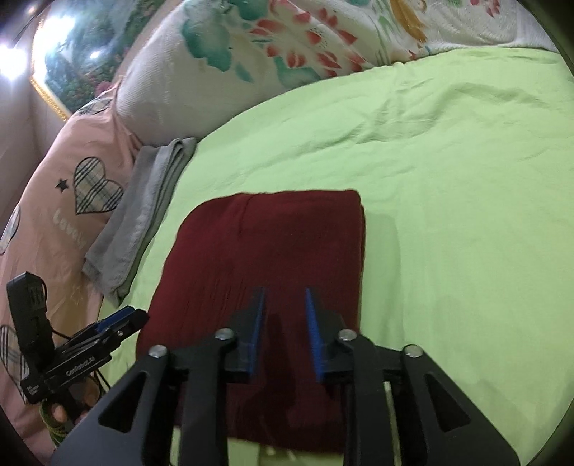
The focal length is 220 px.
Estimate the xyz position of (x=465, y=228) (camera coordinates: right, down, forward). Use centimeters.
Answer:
(15.5, -0.7, 14.4)

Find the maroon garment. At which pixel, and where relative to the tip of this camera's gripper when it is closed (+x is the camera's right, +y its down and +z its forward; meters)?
[273, 243], offset (-0.011, -0.030, 0.049)

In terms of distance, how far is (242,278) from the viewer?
0.166 metres

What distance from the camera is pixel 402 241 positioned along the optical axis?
0.591 ft

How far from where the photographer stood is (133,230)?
1.496 feet

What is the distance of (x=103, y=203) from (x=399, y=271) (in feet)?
2.538

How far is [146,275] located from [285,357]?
40.3cm

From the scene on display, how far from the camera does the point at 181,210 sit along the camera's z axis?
43.8cm

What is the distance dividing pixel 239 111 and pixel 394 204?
44.6 cm

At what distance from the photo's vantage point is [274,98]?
422 mm

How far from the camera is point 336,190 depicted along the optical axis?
199mm

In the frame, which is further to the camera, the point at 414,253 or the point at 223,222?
the point at 223,222

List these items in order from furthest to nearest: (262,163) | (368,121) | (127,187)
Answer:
(127,187) → (262,163) → (368,121)

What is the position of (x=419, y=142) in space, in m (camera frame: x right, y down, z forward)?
(0.166, -0.116, 0.220)

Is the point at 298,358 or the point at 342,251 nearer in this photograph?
the point at 298,358

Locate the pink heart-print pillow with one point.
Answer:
[72, 186]

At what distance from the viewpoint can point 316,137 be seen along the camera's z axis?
0.306m

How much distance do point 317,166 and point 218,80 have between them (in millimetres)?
354

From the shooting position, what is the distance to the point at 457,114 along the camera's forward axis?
186 millimetres
